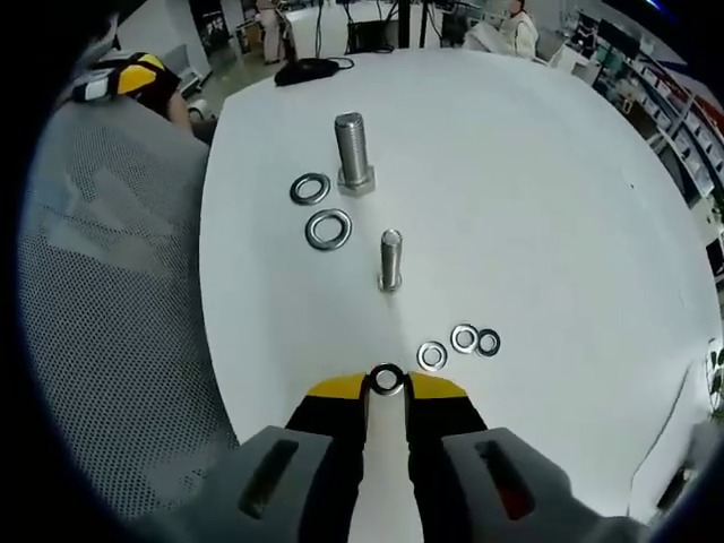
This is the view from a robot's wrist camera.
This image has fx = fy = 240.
<question>Is the spot at (x=437, y=155) nearer to the point the photo was taken from than the spot at (x=448, y=295)?</question>
<answer>no</answer>
<question>What's the camera depth reading for the spot at (x=356, y=365)? I need it in centimeters. Round it. Use a full sentence.</question>
<answer>Relative to the camera, the spot at (x=356, y=365) sits at a depth of 14 cm.</answer>
<question>is the spot at (x=282, y=393) nearer to camera compared to the spot at (x=398, y=247)</question>
<answer>no</answer>
<question>Tell me: the spot at (x=416, y=260) or the spot at (x=277, y=169), which is nearer the camera? Use a full sentence.</question>
<answer>Checking the spot at (x=416, y=260) against the spot at (x=277, y=169), the one with less depth is the spot at (x=416, y=260).</answer>
<question>Could you work out the distance between the spot at (x=356, y=365) and the spot at (x=277, y=169)? I need it in centimeters. Round it. Use a full sentence.</question>
<answer>The direct distance between the spot at (x=356, y=365) and the spot at (x=277, y=169) works out to 19 cm.</answer>
